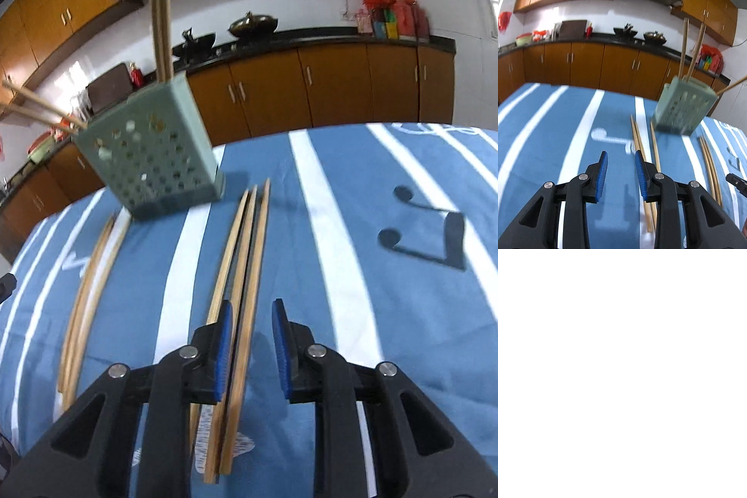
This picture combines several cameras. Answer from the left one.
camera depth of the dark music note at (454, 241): 14.5 cm
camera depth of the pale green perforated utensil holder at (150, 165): 22.1 cm
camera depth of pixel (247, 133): 127.5 cm
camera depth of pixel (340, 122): 121.4 cm
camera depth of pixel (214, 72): 98.6 cm
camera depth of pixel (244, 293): 17.1 cm
